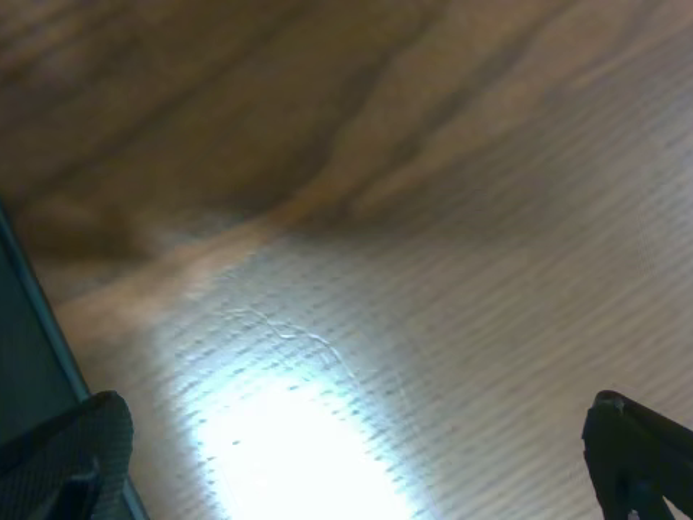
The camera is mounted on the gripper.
The estimated depth of the point at (441, 156) from the camera is 144 mm.
A string stretched from the point at (487, 347) to the point at (70, 312) would measure 130 mm.
Between the point at (474, 428) and the point at (70, 312), the greater distance from the camera belongs to the point at (474, 428).
